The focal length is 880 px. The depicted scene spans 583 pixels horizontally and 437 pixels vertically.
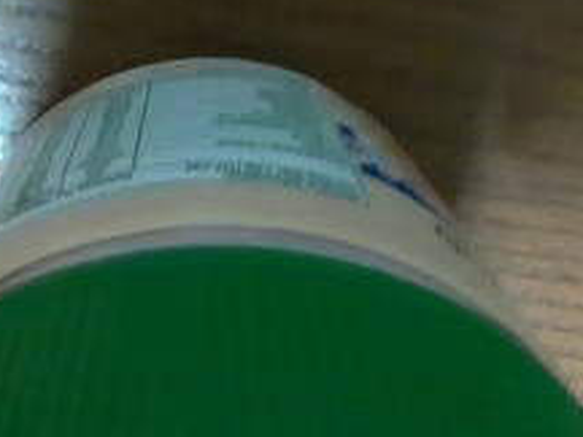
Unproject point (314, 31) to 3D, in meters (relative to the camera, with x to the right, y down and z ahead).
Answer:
(0.003, -0.025, 0.117)

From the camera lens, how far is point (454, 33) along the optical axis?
119 mm

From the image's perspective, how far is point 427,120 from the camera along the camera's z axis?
12.3cm

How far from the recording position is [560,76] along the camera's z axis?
123 millimetres

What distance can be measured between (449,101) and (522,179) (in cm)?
1.6

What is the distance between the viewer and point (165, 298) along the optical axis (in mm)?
64

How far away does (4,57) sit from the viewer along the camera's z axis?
4.47 inches

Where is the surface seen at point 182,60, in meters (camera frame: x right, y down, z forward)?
(-0.015, -0.021, 0.116)

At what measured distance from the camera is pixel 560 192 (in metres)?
0.130

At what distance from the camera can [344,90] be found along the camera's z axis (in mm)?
120

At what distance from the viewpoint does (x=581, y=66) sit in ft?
0.402

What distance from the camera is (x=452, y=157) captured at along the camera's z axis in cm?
12.6

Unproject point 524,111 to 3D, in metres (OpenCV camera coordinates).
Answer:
(0.032, -0.015, 0.124)

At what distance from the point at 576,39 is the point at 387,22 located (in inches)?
1.01
